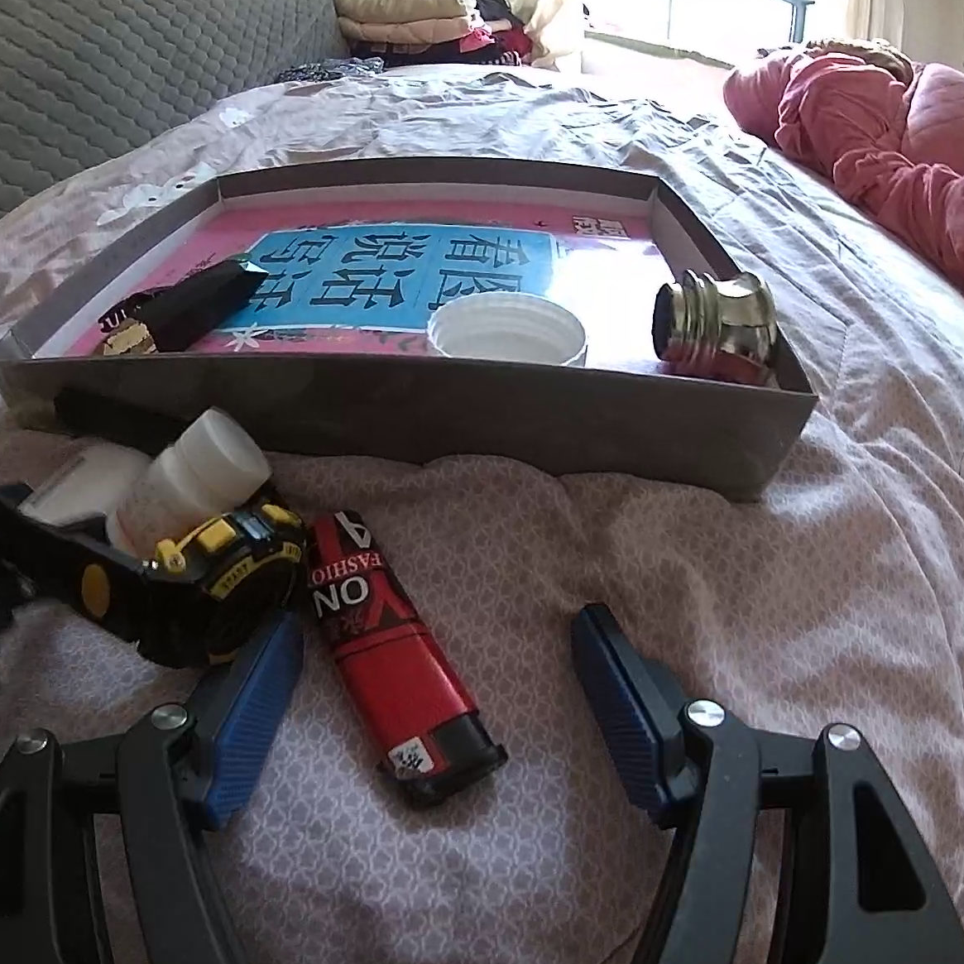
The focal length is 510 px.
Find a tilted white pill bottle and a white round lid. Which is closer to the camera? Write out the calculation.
Tilted white pill bottle: pixel (194, 482), depth ≈ 11.2 cm
White round lid: pixel (506, 333), depth ≈ 15.5 cm
Compare the depths: 11.2 < 15.5
Closer: tilted white pill bottle
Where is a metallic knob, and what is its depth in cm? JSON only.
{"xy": [714, 324], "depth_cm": 13.5}
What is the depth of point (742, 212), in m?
0.33
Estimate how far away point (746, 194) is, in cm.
36.1
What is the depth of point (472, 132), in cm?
44.1
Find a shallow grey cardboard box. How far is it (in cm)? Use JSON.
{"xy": [529, 419], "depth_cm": 12.8}
